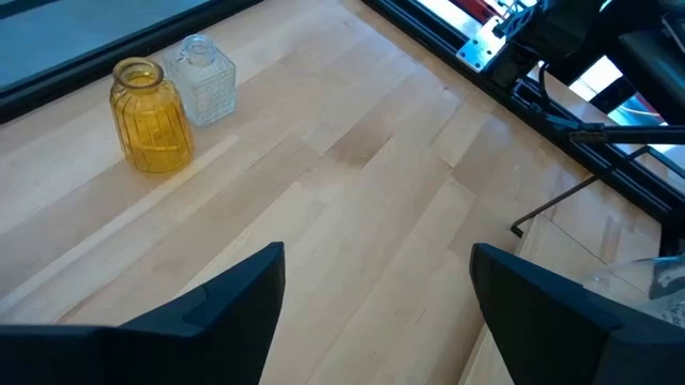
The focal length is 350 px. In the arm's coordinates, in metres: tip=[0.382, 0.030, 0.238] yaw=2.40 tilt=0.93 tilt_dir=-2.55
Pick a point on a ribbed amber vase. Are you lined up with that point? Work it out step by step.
Ribbed amber vase: at (155, 135)
Where the gripper would land if lowered straight down: (272, 352)
Gap right in the image ~ -0.133 m
Gap up in the image ~ 0.169 m
Image right, in the arm's axes = (cos(yaw), sin(yaw)) = (cos(2.40), sin(2.40)) = (-0.737, 0.675)
Image up, in the arm's axes = (-sin(yaw), cos(yaw)) = (-0.675, -0.737)
Move = gap right * image right + gap up * image up = -0.133 * (-0.737, 0.675) + 0.169 * (-0.675, -0.737) = (-0.016, -0.214) m
Target = tip + move = (0.382, 0.030) + (-0.016, -0.214) = (0.366, -0.184) m
Length of the move = sqrt((-0.016)**2 + (-0.214)**2) = 0.215 m
Lined up (within 0.02 m)? 0.215 >= 0.02, so no
